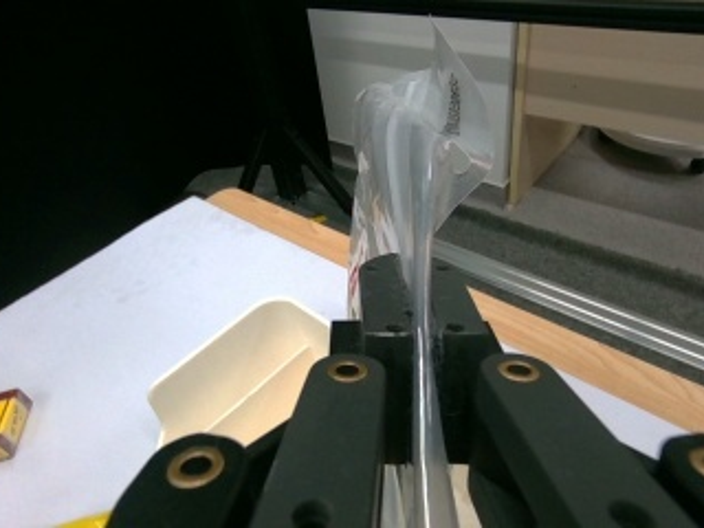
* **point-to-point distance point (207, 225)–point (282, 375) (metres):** 0.339
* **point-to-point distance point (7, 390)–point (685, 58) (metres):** 1.345
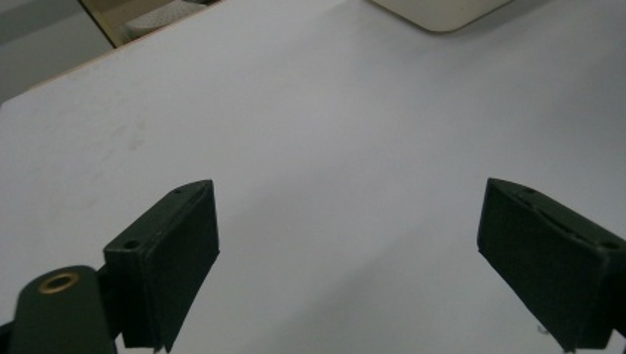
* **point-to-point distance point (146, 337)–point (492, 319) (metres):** 0.130
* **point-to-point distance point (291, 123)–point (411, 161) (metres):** 0.089
